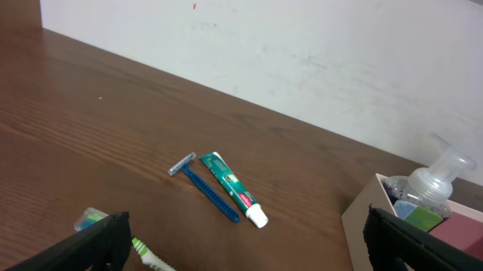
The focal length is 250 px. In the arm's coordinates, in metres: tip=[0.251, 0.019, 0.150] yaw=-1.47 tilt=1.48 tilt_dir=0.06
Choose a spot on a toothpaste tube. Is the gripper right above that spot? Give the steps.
Toothpaste tube: pixel (245, 202)
Where the gripper would land: below the picture
Gap right in the picture ~ 0.056 m
Gap up in the picture ~ 0.158 m
Picture right, in the arm's axes = (cos(yaw), sin(yaw)) = (cos(-1.47), sin(-1.47)) = (0.101, -0.995)
Picture up, in the arm's axes = (-sin(yaw), cos(yaw)) = (0.995, 0.101)
Move = gap right * picture right + gap up * picture up = 0.056 * (0.101, -0.995) + 0.158 * (0.995, 0.101) = (0.163, -0.040) m
Target = tip + move = (0.251, 0.019) + (0.163, -0.040) = (0.414, -0.021) m
Length of the move = sqrt(0.163**2 + (-0.040)**2) = 0.168 m
Lined up (within 0.02 m)? 0.168 >= 0.02, so no
